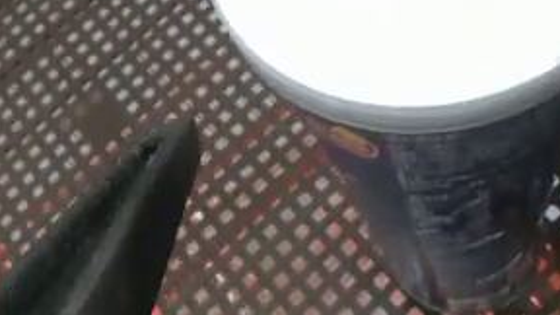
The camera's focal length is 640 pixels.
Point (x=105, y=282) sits 3.6 in from the camera.
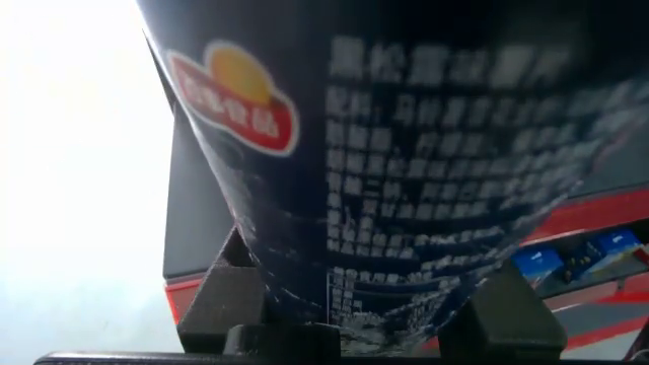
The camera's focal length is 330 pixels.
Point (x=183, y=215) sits 13.4 in from the camera.
